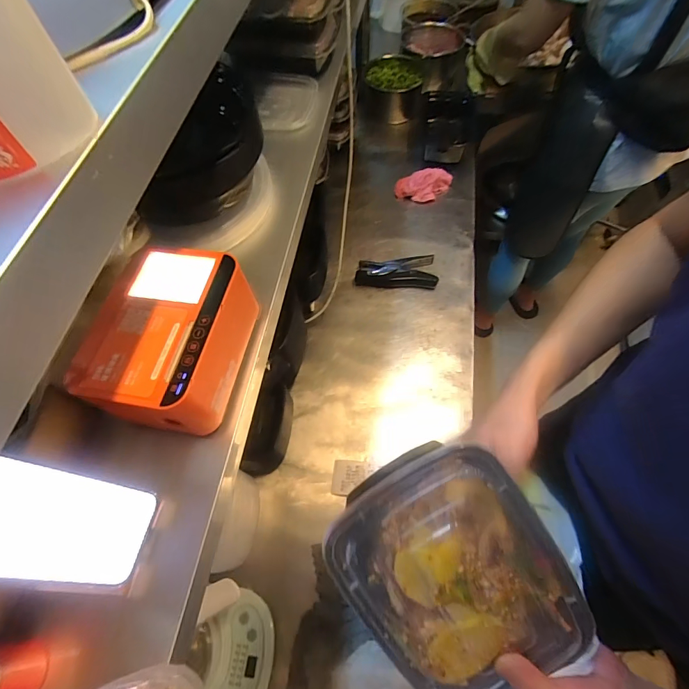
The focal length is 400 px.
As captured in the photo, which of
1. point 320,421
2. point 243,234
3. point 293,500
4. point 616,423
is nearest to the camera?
point 616,423

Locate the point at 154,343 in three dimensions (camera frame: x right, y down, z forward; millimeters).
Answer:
(-174, -1, 367)

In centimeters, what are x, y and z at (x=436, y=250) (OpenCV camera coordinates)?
(20.4, -20.9, 89.6)

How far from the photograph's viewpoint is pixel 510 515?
290 mm

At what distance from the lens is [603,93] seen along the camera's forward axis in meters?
0.80

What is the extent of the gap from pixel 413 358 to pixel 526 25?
0.77 meters

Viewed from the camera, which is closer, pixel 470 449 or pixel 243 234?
pixel 470 449

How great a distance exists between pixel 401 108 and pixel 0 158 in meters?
1.16

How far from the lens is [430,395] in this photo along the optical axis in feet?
2.43

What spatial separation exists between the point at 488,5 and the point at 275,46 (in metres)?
1.05

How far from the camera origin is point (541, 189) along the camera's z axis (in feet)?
3.29

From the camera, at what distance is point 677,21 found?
25.05 inches

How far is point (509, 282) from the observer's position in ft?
4.73

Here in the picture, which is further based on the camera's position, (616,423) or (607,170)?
(607,170)

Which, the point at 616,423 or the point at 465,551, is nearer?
the point at 465,551

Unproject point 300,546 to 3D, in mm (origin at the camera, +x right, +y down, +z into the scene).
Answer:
(-69, 315, 624)

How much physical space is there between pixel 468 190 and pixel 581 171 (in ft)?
0.83

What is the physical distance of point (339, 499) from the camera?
0.64m

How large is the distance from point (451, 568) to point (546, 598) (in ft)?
0.28

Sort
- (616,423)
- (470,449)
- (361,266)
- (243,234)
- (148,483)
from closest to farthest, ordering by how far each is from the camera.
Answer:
1. (470,449)
2. (148,483)
3. (616,423)
4. (243,234)
5. (361,266)

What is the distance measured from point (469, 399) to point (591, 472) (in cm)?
28.5

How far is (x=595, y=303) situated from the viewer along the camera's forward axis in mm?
402

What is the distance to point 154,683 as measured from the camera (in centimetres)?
28.5
